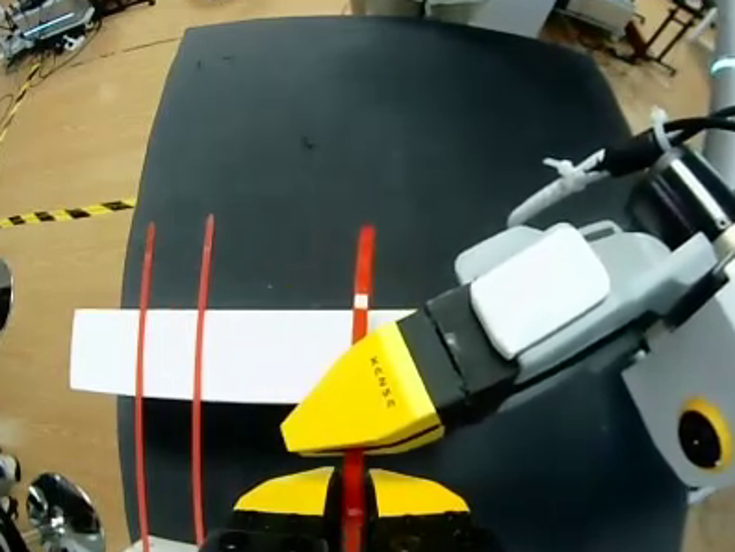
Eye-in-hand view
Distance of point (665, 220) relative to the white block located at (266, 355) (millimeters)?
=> That's roughly 230 millimeters.
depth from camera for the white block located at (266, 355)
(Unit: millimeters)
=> That's 246 millimeters.
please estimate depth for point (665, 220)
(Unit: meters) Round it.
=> 0.10 meters from the camera.
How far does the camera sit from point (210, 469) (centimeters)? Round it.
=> Depth: 31 centimeters.
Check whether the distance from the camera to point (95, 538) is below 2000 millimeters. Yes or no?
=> Yes
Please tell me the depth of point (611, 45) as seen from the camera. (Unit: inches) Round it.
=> About 70 inches from the camera.
